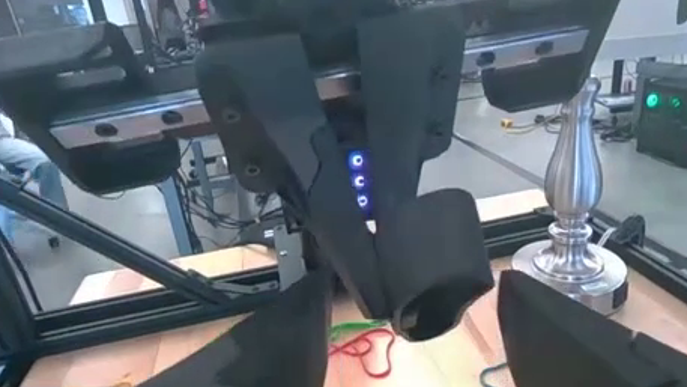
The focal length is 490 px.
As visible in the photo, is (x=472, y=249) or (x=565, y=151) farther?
(x=565, y=151)

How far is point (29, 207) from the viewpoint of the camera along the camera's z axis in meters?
0.520

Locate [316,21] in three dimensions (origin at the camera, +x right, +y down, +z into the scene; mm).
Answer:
(-8, -51, 149)

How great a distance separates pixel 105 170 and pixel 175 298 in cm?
46.8

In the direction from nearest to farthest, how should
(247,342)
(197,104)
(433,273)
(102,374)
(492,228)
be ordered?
(247,342) → (433,273) → (197,104) → (102,374) → (492,228)

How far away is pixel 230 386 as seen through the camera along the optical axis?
0.192ft

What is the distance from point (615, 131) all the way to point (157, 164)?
13.809ft

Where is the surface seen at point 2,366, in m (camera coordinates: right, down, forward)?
(-0.373, 0.190, 0.551)

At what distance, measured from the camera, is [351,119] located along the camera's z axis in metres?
0.160

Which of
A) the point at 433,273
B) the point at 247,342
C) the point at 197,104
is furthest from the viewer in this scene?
the point at 197,104

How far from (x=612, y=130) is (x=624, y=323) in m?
3.801

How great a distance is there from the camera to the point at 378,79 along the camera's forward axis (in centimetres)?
13.3

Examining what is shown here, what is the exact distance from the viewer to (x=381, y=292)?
0.114m

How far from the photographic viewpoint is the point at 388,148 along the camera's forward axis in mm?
129

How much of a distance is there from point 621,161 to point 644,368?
12.025 ft

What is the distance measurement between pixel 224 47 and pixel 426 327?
8.7 centimetres

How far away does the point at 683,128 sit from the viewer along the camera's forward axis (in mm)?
2971

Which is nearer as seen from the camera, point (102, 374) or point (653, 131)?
point (102, 374)

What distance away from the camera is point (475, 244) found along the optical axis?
4.51 inches

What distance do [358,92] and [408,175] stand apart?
42 mm

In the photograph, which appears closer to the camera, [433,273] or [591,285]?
[433,273]

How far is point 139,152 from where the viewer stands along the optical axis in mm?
181

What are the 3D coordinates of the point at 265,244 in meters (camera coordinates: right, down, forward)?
(-0.117, 0.078, 0.753)
